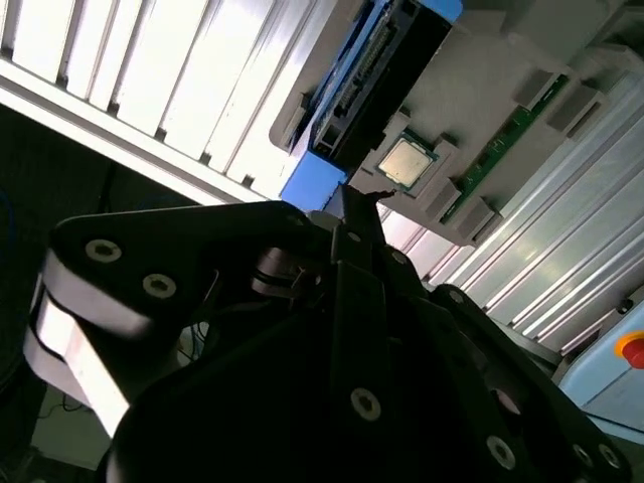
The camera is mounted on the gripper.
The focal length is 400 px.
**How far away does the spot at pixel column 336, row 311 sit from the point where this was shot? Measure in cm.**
8.4 centimetres

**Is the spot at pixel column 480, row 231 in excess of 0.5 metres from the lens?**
no

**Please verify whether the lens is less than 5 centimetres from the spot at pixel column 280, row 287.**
no

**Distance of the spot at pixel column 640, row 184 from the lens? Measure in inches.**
13.4 inches

